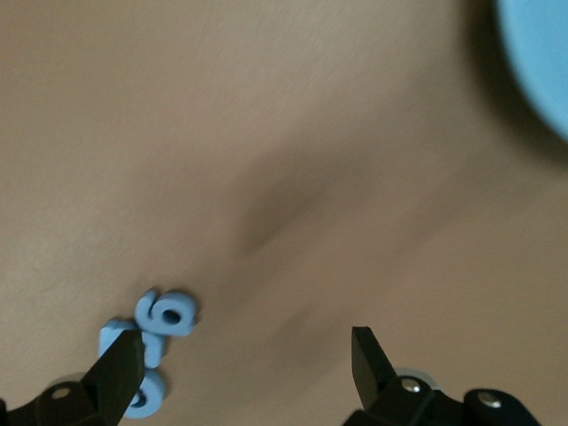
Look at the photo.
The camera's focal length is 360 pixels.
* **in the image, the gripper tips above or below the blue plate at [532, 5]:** below
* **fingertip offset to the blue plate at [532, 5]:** 14.0 cm right / 15.5 cm up / 3.1 cm forward
